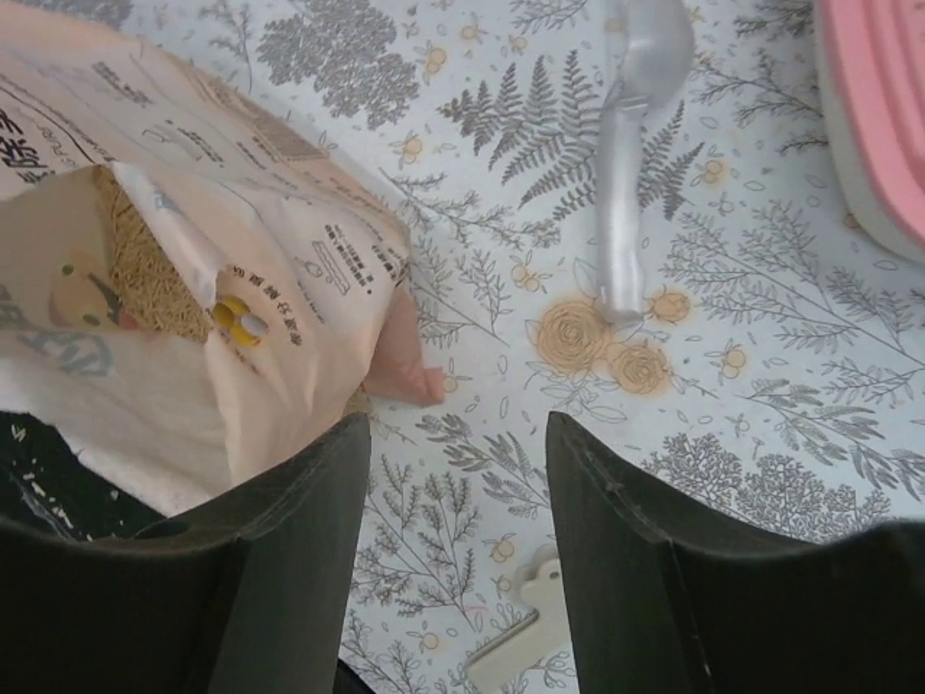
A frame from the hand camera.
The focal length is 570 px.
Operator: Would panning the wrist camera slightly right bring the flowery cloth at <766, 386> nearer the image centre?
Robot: yes
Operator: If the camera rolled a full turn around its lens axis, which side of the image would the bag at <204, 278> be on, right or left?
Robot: left
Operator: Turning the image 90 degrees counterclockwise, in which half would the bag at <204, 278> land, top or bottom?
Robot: bottom
